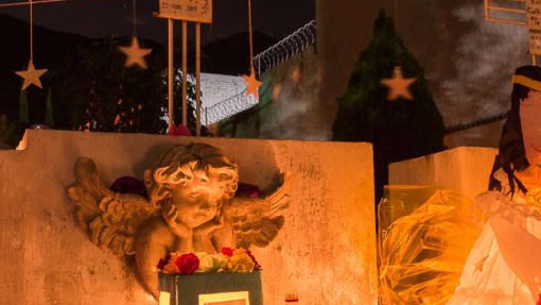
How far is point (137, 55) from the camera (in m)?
4.762
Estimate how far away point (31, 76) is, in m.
4.773
